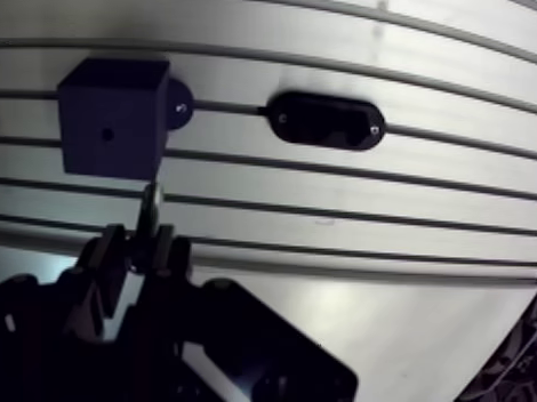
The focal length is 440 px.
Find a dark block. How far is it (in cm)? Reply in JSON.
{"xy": [113, 90], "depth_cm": 29.4}
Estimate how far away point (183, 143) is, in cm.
39.2
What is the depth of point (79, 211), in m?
0.44
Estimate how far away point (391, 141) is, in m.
0.38
